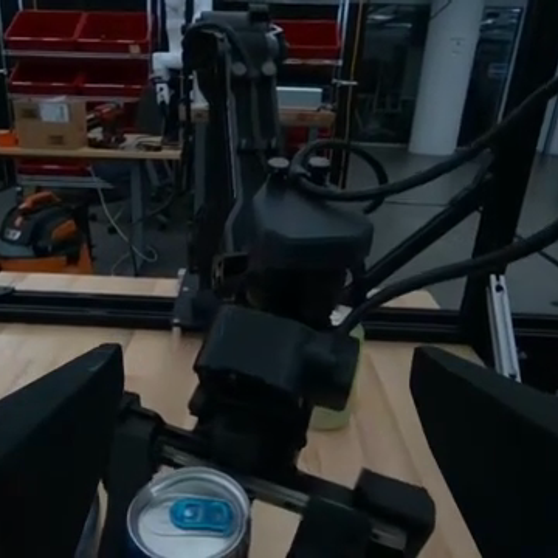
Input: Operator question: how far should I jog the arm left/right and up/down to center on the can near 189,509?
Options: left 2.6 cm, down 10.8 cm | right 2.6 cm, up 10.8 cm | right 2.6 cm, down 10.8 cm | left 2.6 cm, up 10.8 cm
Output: left 2.6 cm, down 10.8 cm
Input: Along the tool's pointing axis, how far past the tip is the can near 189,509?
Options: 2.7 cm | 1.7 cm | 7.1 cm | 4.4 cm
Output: 7.1 cm
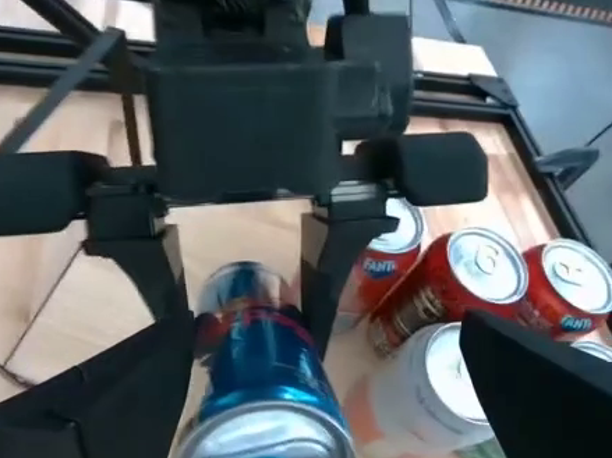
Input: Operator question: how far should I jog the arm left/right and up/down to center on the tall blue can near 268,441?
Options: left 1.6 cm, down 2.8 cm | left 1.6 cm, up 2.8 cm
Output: left 1.6 cm, down 2.8 cm
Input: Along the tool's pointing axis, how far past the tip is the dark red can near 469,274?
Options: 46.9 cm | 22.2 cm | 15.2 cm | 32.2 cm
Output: 15.2 cm
